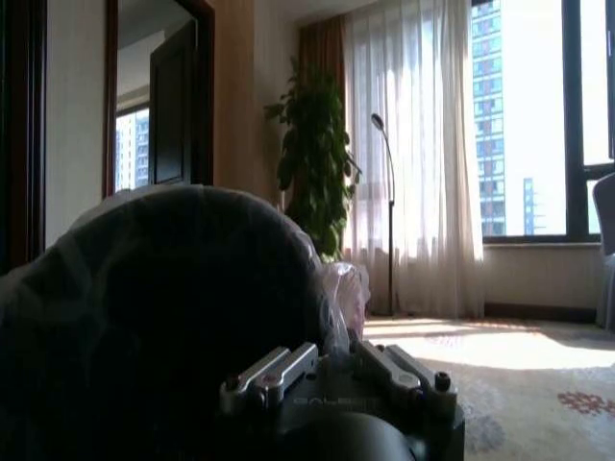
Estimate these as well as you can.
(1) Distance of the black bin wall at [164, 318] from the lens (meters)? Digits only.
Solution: 0.21
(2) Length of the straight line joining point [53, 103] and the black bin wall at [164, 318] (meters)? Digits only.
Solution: 1.88
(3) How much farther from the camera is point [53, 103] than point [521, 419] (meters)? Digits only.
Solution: 0.49
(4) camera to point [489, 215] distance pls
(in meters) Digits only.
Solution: 2.85
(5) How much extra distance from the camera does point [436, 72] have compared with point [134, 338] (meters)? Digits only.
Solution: 2.69
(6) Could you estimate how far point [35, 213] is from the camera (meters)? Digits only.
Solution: 1.17
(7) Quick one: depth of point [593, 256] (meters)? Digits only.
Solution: 2.41
